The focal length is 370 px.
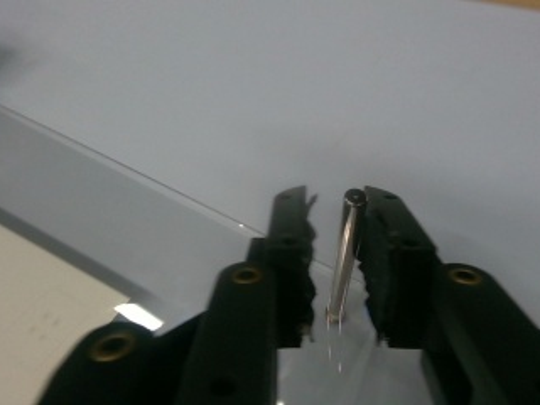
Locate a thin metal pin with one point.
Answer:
(345,253)

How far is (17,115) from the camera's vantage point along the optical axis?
25.1cm

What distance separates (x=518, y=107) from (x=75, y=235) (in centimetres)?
22.8

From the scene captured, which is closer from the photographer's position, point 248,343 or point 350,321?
point 248,343

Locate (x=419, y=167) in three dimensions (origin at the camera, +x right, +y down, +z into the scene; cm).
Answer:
(6.9, -1.6, 16.5)

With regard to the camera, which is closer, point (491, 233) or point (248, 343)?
point (248, 343)

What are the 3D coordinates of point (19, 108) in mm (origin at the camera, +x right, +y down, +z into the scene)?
(-165, -62, 254)

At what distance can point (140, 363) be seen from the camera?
0.05m

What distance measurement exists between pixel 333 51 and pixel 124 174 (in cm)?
13.8

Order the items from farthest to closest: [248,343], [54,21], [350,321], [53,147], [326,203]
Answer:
1. [54,21]
2. [53,147]
3. [326,203]
4. [350,321]
5. [248,343]

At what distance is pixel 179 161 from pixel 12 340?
110 millimetres

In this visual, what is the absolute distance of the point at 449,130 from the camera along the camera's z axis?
0.17 m

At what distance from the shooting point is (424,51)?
199 millimetres

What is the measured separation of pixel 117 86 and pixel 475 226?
22.4 cm

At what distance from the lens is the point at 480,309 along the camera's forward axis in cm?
5.8

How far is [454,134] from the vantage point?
0.554 ft

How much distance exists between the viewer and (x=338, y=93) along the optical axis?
198mm

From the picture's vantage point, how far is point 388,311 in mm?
74
